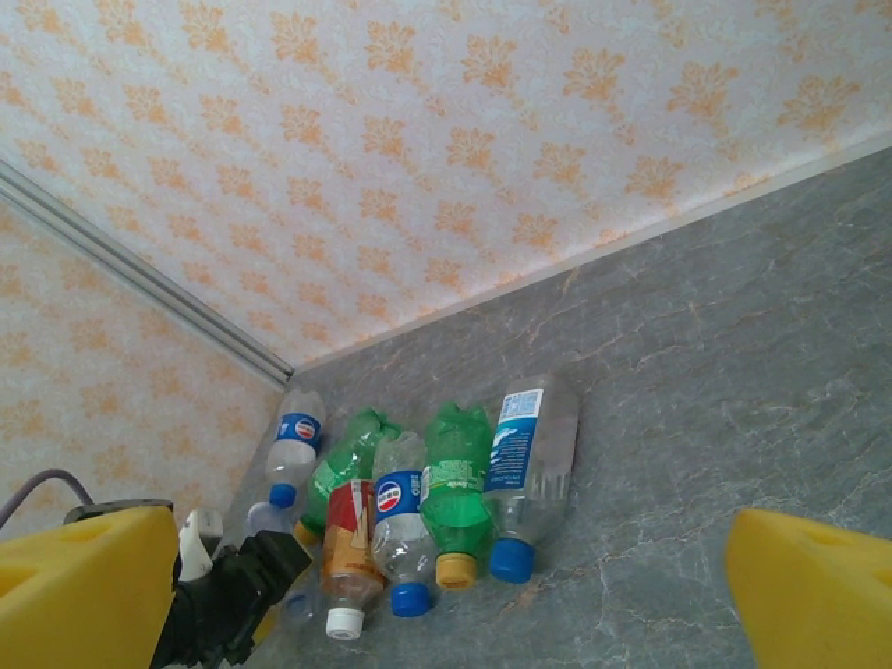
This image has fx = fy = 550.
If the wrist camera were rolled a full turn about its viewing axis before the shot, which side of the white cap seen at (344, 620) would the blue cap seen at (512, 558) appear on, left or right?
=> right
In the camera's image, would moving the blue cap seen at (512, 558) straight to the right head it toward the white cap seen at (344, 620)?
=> no
